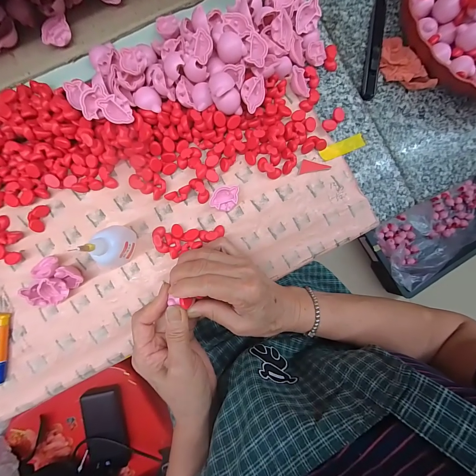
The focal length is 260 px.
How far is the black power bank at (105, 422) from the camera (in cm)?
53.2
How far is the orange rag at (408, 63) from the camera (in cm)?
33.4
